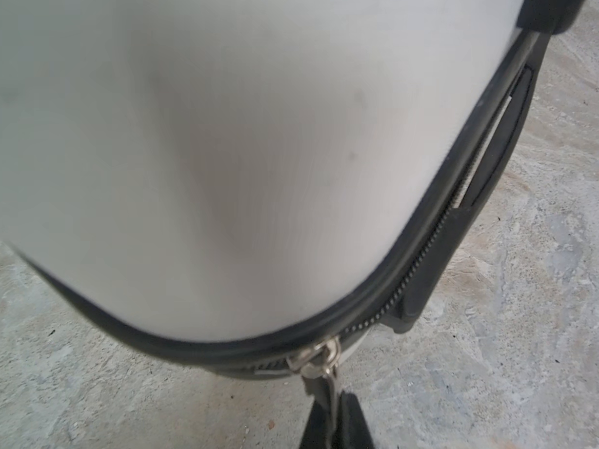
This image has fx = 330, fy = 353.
Compute the depth of the spot at pixel (93,355) in camera coordinates.
A) 23.8 inches
B) 11.5 inches
C) 16.5 inches
D) 7.9 inches
D) 7.9 inches
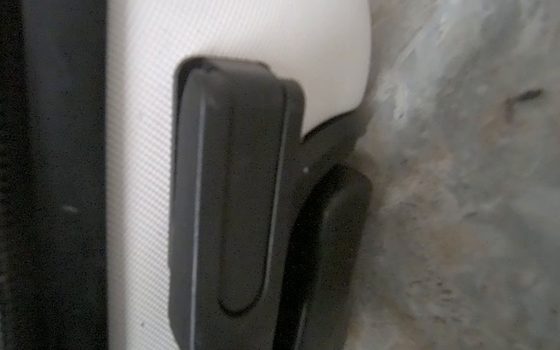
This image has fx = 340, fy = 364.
Compute the depth of the spot at pixel (394,238) in camera coordinates.
A) 9.9 inches
B) 4.6 inches
B) 4.6 inches
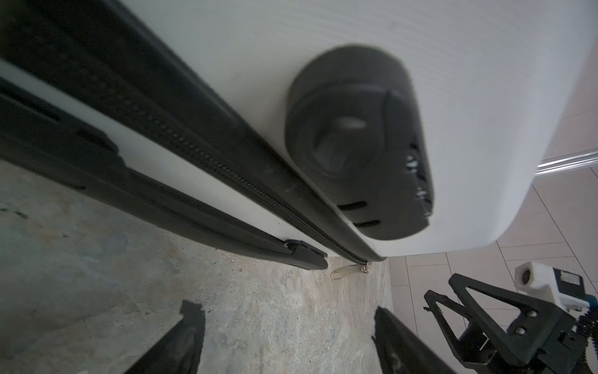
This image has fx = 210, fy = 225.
Compute the depth of the spot at pixel (83,183) in camera coordinates.
A) 9.1 inches
B) 2.8 inches
C) 5.1 inches
B) 2.8 inches
